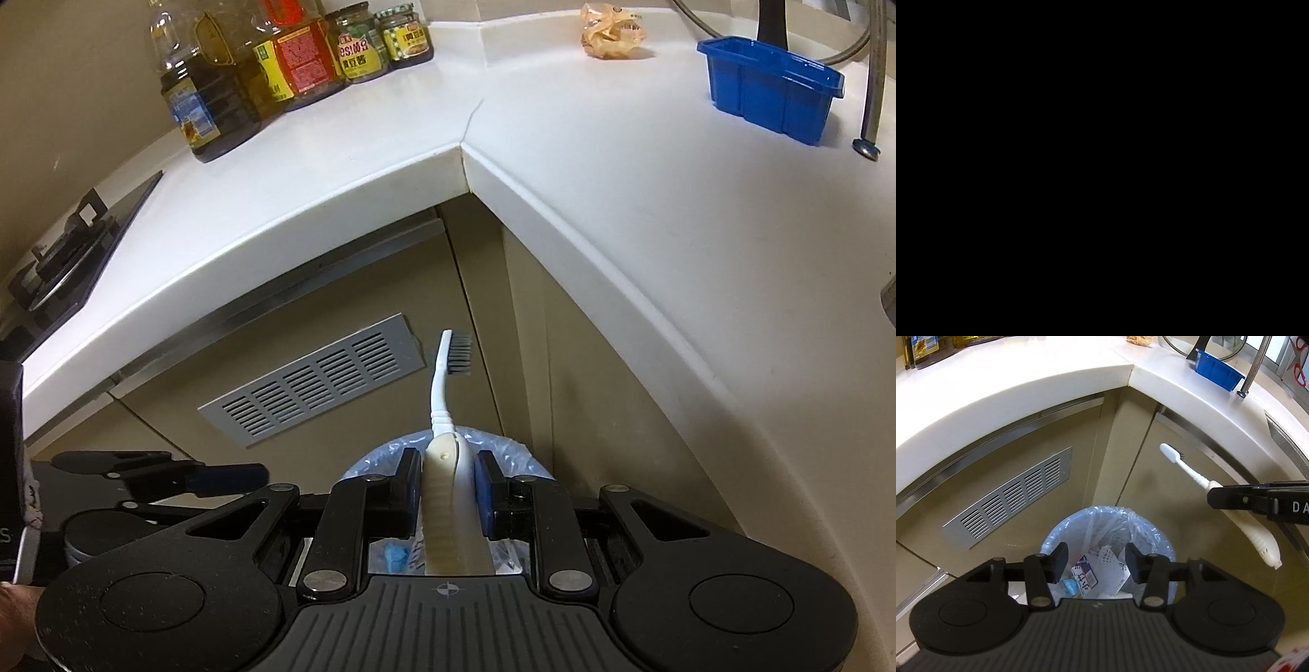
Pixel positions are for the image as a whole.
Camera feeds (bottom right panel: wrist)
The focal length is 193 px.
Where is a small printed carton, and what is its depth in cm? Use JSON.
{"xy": [1085, 575], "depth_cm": 37.3}
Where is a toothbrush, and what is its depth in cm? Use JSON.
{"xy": [1187, 469], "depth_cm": 17.6}
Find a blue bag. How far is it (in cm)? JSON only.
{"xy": [1154, 538], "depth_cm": 34.9}
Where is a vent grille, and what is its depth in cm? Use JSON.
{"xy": [1010, 502], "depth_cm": 27.0}
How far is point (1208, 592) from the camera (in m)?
0.059
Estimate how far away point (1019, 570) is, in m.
0.087
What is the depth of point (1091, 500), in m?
0.534
